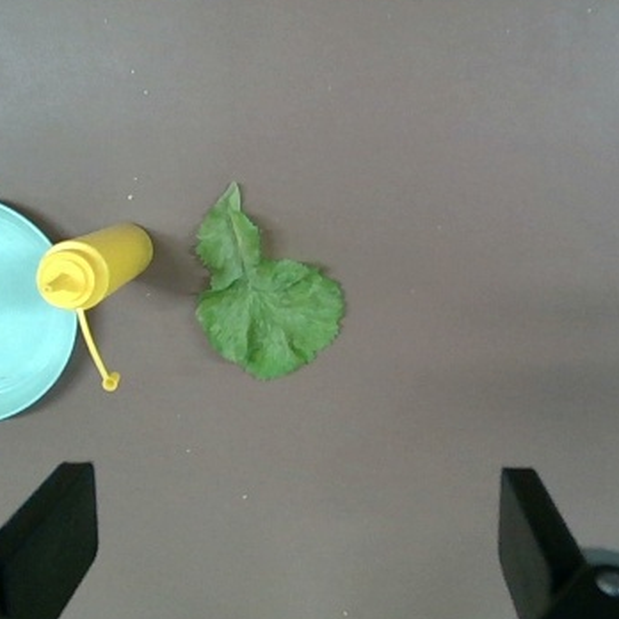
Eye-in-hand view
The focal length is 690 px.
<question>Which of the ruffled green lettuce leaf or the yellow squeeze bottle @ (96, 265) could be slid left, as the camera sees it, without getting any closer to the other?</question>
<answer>The yellow squeeze bottle.</answer>
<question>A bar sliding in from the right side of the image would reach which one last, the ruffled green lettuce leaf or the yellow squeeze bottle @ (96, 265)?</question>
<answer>The yellow squeeze bottle.</answer>
